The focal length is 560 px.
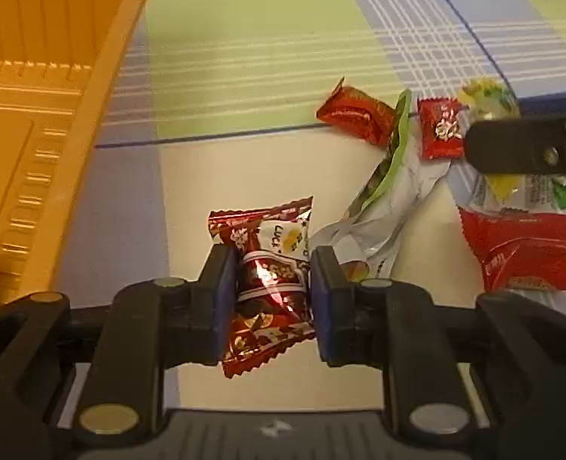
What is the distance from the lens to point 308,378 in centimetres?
22.9

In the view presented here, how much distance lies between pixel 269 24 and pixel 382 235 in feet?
0.586

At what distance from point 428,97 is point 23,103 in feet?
0.782

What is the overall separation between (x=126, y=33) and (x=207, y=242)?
0.104 m

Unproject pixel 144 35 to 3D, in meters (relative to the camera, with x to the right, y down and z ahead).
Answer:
(-0.089, -0.123, 0.338)

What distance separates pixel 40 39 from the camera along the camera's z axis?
298mm

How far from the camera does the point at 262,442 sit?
0.063 m

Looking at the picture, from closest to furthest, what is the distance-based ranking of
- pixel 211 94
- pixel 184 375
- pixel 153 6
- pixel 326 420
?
pixel 326 420
pixel 184 375
pixel 211 94
pixel 153 6

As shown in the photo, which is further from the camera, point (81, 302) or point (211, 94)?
point (211, 94)

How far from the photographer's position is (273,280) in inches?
5.98

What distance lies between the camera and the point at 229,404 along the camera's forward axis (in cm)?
22.2

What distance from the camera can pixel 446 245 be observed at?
0.268 metres

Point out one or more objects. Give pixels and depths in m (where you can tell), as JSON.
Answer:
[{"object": "dark red candy", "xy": [264, 285]}, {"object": "checked tablecloth", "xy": [281, 20], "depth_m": 0.355}]

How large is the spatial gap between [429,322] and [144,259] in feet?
0.597

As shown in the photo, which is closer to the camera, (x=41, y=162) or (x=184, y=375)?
(x=184, y=375)

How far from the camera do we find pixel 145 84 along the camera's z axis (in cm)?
31.4

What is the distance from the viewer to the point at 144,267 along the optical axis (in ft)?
0.828

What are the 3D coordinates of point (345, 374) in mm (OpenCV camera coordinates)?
(26, 61, 231)
